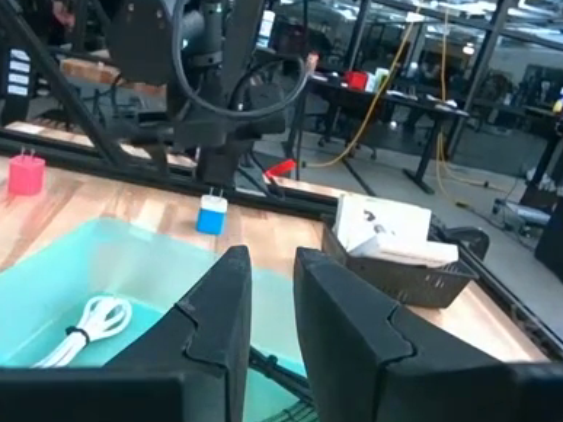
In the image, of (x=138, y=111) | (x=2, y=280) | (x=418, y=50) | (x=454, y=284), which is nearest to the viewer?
(x=2, y=280)

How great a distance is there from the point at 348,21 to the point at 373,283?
423.9cm

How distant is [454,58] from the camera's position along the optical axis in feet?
15.042

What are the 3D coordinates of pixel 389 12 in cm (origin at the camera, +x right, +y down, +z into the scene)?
(97.3, -181.4, 436.0)

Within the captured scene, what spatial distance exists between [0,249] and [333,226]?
0.369 meters

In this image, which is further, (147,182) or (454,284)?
(147,182)

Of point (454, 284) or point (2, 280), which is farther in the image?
point (454, 284)

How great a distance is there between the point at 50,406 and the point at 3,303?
0.309 meters

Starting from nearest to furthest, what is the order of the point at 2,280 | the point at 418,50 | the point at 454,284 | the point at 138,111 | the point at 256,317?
the point at 2,280, the point at 256,317, the point at 138,111, the point at 454,284, the point at 418,50

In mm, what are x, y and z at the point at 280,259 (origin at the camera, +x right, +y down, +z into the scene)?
(-3, 57, 568)

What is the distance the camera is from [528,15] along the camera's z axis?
4.727 meters

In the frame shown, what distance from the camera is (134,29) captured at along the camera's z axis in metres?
0.353

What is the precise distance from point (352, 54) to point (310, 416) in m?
4.408

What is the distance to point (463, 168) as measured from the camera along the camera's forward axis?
15.857ft

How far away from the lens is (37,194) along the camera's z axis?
21.82 inches

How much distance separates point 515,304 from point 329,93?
11.940ft

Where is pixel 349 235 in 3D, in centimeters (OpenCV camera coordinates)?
(7.8, 2.7, 56.5)

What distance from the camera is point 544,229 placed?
3426 millimetres

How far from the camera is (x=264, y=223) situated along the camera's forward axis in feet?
2.167

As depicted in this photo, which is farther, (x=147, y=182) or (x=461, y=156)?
(x=461, y=156)

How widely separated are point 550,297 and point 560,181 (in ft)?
4.811

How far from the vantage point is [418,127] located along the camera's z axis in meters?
4.592

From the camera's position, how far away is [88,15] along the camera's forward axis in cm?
170.0
